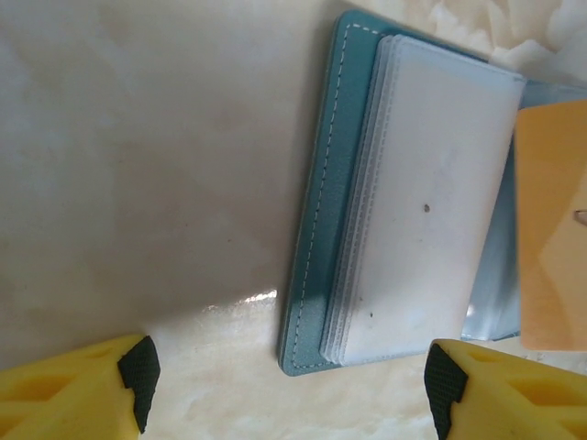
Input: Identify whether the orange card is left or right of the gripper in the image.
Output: Right.
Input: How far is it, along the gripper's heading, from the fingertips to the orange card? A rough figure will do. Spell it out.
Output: Thirty-five millimetres.
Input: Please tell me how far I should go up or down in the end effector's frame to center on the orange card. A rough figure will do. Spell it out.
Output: Up by nineteen millimetres.
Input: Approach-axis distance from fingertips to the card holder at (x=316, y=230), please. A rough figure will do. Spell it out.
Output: Twenty millimetres.
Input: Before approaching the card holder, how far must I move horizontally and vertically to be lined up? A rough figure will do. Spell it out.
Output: Right by seven millimetres / up by twenty-six millimetres.
